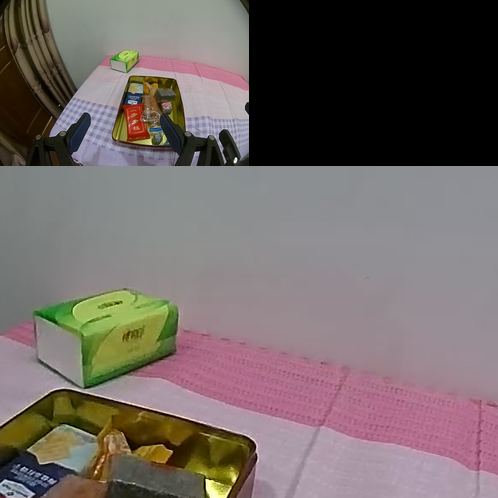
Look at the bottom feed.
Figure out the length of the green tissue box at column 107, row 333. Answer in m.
That's around 0.161 m.
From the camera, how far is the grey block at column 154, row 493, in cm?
The camera is 30.6 cm from the grey block at column 154, row 493.
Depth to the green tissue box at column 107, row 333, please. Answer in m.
It's about 0.514 m away.
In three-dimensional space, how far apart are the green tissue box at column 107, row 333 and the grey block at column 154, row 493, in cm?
Around 25.0 cm.
